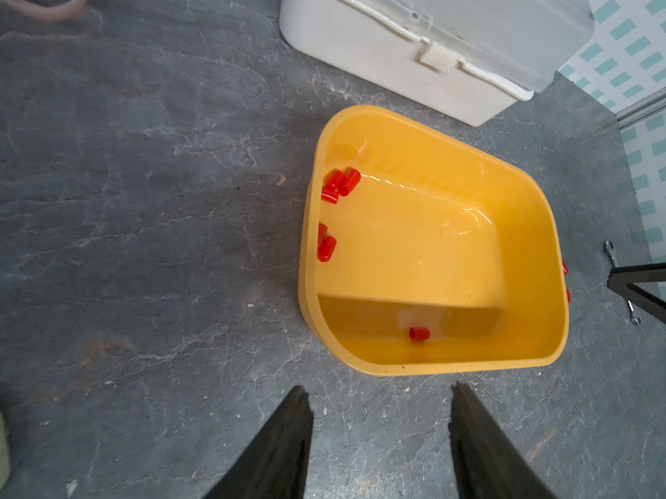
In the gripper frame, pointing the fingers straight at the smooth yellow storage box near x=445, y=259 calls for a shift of 70 millimetres to the right and 50 millimetres down.
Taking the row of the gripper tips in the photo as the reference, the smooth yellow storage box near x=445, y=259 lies above it.
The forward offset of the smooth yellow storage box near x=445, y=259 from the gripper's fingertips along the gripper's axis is 180 millimetres.
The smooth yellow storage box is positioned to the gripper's right.
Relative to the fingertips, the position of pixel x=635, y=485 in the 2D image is lower.
